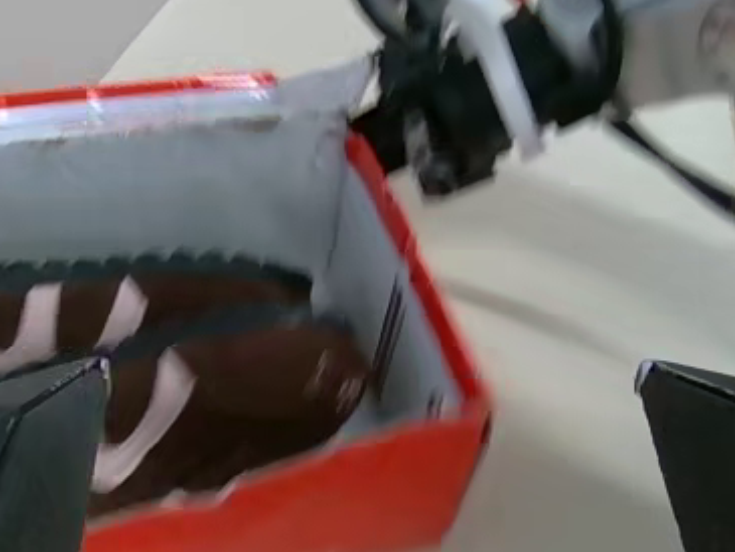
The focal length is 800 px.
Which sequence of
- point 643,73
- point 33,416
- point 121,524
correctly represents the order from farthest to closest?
point 643,73 > point 121,524 > point 33,416

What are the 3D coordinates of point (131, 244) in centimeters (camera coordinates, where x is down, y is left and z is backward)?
(-1.3, 9.7, -32.2)

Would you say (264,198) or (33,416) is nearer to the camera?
(33,416)

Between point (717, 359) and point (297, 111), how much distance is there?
8.90 inches

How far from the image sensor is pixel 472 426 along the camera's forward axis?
0.752 ft

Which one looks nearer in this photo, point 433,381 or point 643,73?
point 433,381

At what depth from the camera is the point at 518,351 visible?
1.190 feet

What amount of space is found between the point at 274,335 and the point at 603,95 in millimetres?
165

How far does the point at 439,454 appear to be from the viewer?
0.771ft

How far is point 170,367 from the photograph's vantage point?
251mm

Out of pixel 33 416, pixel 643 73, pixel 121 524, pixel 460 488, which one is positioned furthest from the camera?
pixel 643 73

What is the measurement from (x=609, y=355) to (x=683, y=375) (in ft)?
0.938

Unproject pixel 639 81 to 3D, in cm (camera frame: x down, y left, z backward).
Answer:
(-7.6, -10.6, -32.8)

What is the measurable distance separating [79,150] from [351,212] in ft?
0.354

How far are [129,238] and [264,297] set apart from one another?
0.224ft

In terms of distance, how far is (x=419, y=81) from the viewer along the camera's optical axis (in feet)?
1.062

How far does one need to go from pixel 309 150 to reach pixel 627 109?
0.132 meters

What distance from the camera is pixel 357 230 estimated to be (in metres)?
0.320

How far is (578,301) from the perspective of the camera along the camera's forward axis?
394 mm

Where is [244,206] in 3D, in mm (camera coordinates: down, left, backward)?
(-29, 51, -331)

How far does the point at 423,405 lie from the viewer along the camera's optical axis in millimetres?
268

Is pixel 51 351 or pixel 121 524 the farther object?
pixel 51 351

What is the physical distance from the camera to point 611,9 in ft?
1.025
